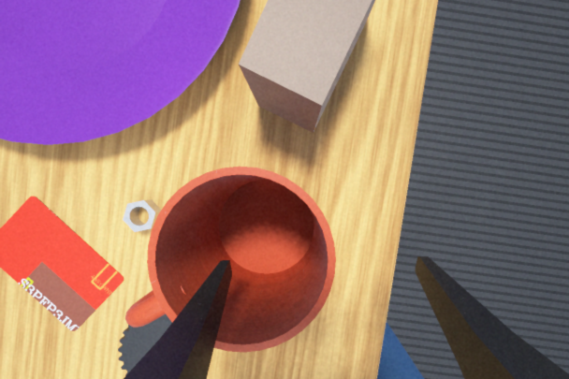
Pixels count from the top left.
The forward offset of the nut near x=134, y=214 from the gripper's fingertips along the approach axis is 7 cm.
To bring the tool in line with the nut near x=134, y=214, nudge it left.
The spot at x=250, y=266 sits 8 cm from the gripper's fingertips.
The TCP must translate sideways to align with the mug near x=255, y=249, by 4 cm left.
The in-plane displacement between the gripper axis and the block near x=306, y=41 amounts to 1 cm left and 9 cm up.
To bring the tool in line with the card near x=55, y=264, nudge it left.
Seen from the wrist camera, the spot at x=390, y=129 is offset from the fingertips by 5 cm right.
